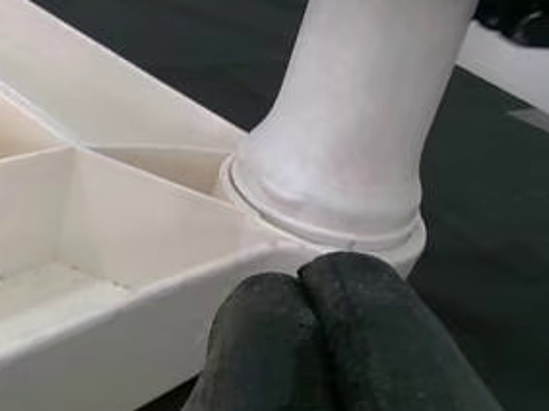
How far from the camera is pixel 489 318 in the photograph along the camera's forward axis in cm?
28.0

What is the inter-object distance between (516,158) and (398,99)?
0.297 meters

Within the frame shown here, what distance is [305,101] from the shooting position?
0.175 meters

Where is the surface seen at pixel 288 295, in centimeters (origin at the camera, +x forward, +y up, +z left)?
(8.6, -1.0, -0.1)

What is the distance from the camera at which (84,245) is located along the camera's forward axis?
0.607 ft

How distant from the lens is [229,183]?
18.9cm

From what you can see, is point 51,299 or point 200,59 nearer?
point 51,299

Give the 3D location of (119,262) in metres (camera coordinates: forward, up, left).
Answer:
(0.184, -0.014, 0.037)

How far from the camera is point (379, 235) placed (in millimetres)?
181

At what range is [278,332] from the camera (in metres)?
0.075

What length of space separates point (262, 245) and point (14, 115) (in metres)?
0.075

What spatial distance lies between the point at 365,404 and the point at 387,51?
0.353 feet

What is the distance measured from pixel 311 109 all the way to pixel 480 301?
0.145 m

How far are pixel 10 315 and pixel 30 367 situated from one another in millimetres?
52

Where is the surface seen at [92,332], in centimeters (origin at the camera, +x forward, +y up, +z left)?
(13.0, -2.1, 3.0)

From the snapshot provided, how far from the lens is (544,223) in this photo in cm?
37.6

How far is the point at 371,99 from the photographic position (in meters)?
0.168

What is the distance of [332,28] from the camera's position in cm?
16.4
